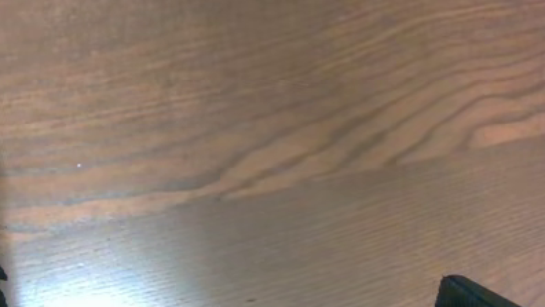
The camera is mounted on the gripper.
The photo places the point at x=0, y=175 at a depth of 32.2 centimetres.
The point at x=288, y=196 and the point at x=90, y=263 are 17.0 centimetres apart.
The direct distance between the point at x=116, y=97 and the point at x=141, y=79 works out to 2.4 centimetres.
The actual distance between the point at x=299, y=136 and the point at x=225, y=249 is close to 11.3 centimetres.
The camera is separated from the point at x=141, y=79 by 34.8 centimetres.
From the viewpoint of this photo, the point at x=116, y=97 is 34.3 centimetres away.
